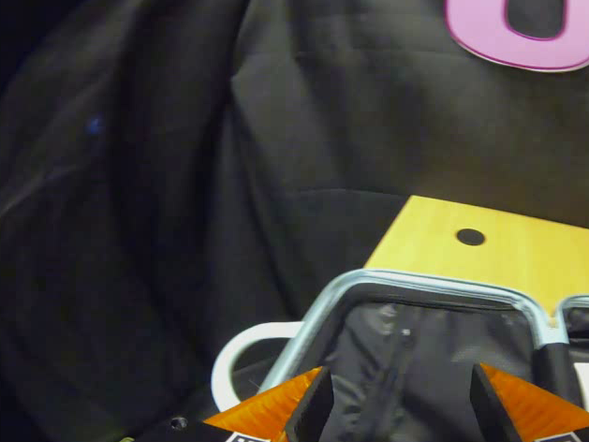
> Let me check the distance from the spot at (x=466, y=32) to the spot at (x=518, y=393). Answer in inches. Return JSON.
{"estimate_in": 21.6}
> What's farther from the viewpoint: the spot at (x=466, y=32) or the spot at (x=518, y=393)? Return JSON.
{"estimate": "spot at (x=466, y=32)"}
> For this image, determine the depth of the spot at (x=487, y=79). Answer in inches. Return JSON.
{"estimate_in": 14.7}
> Would you say the spot at (x=325, y=191) sits under 62 inches away from the camera? Return JSON.
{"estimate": true}
> How do the spot at (x=515, y=312) and the spot at (x=436, y=134) compare, which is closer to the camera? Return JSON.
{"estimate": "spot at (x=515, y=312)"}
